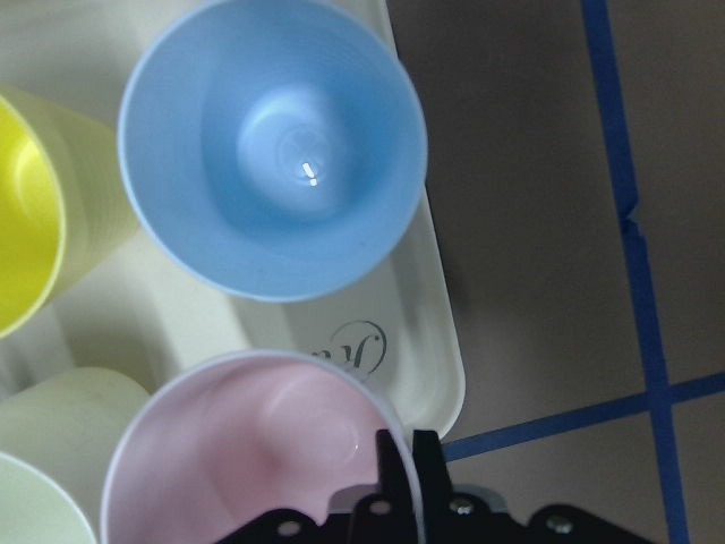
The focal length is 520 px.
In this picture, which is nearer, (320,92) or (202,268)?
(202,268)

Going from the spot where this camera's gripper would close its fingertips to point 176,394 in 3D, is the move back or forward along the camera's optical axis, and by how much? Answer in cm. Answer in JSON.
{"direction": "back", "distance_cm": 2.0}

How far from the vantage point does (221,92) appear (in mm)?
175

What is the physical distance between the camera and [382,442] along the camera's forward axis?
0.15 meters

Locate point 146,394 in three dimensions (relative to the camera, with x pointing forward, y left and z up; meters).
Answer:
(0.224, 0.094, -0.053)

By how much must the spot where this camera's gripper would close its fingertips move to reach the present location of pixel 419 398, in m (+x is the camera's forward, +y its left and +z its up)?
(0.074, -0.012, 0.002)

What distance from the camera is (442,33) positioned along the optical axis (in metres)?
0.20

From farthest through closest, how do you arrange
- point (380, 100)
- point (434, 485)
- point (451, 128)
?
point (451, 128) → point (380, 100) → point (434, 485)

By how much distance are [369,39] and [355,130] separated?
3.6cm

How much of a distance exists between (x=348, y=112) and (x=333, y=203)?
0.04 metres

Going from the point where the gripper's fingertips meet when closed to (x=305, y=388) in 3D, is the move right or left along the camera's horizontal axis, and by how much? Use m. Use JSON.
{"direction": "left", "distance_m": 0.034}

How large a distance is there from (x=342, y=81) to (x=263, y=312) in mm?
98

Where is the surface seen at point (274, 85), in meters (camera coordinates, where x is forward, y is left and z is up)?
(0.190, 0.034, 0.067)

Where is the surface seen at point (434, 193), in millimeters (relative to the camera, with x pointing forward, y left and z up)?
(219, -28, 33)

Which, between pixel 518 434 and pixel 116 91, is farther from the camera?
pixel 518 434

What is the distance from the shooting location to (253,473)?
0.18 m

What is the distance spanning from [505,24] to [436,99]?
3.9cm

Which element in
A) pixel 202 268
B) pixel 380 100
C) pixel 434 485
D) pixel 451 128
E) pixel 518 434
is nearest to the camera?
pixel 434 485

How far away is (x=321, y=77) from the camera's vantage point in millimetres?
188

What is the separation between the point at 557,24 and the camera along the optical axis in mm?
205

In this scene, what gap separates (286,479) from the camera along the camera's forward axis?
19.1 cm

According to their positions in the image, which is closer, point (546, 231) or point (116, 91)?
point (116, 91)

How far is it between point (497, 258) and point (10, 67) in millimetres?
207

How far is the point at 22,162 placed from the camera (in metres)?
0.20

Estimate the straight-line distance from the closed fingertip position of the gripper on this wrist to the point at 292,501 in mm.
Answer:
54

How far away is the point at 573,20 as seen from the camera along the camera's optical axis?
0.20m
